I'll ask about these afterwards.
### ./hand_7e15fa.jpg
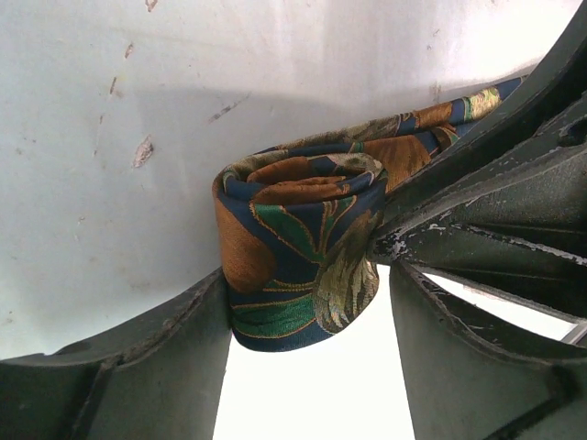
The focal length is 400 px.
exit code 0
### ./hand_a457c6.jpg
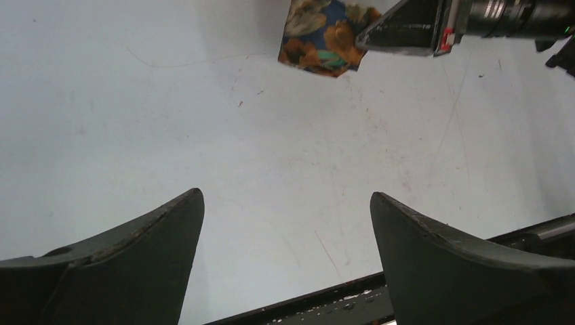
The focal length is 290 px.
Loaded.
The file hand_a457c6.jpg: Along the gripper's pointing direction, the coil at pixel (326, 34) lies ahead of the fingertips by 7.9 inches.
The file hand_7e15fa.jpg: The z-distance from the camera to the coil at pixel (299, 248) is 4.5 inches.
